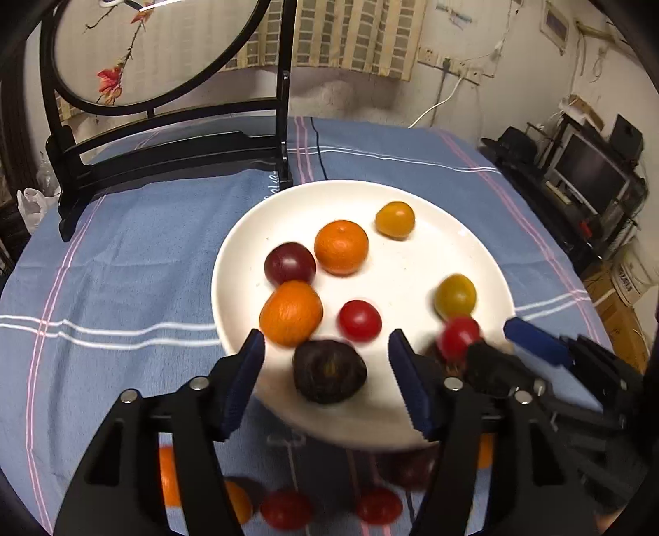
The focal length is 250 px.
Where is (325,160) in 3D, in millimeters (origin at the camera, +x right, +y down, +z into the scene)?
(-1, -171, 365)

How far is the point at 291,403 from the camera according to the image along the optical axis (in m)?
0.130

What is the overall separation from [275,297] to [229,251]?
2.64 inches

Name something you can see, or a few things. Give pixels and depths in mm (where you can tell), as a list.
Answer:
- red tomato [359,320]: 159 mm
- white plate [412,264]: 238 mm
- dark fruit [330,371]: 139 mm
- monitor [589,173]
- black stand [185,152]: 267 mm

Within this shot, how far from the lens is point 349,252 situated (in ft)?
0.646

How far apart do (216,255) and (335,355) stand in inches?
5.83

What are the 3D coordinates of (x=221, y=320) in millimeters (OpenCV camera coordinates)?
(-66, 31, 148)

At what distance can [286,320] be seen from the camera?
0.480 ft

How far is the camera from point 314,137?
40.7 centimetres

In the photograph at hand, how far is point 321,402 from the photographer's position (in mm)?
134

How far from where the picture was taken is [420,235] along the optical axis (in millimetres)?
262

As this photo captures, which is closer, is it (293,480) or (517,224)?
(293,480)

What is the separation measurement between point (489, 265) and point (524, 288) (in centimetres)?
8.8

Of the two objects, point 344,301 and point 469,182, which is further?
point 469,182

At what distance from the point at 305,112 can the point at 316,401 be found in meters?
1.013

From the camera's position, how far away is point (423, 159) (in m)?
0.410

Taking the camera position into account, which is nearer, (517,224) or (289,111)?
(517,224)

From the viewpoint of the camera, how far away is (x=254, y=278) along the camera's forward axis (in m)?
0.202
